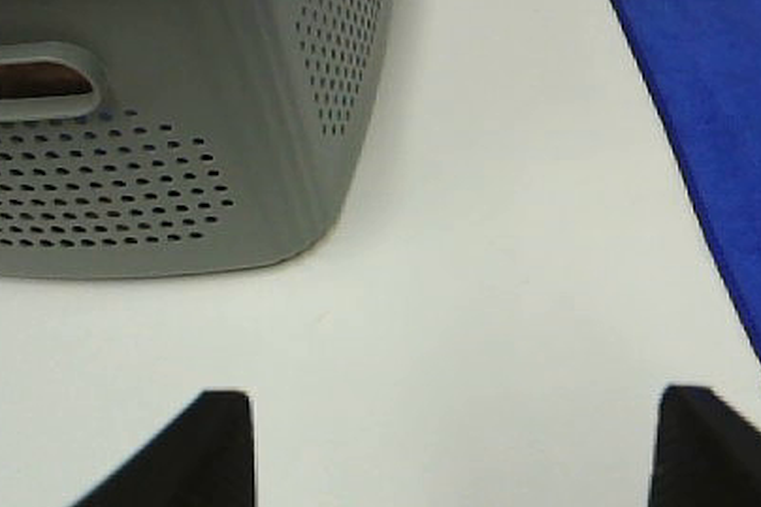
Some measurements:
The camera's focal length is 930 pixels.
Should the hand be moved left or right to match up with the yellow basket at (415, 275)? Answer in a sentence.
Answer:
I can't answer that: there isn't a yellow basket in the photo.
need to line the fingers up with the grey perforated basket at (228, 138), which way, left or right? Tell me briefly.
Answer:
Should be left.
